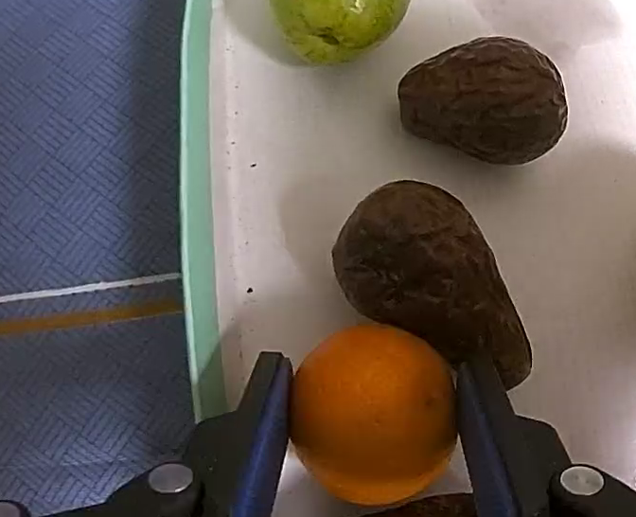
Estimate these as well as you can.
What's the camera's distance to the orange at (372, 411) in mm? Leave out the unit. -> 106
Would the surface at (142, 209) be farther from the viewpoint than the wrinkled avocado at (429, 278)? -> Yep.
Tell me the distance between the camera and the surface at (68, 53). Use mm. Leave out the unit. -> 157
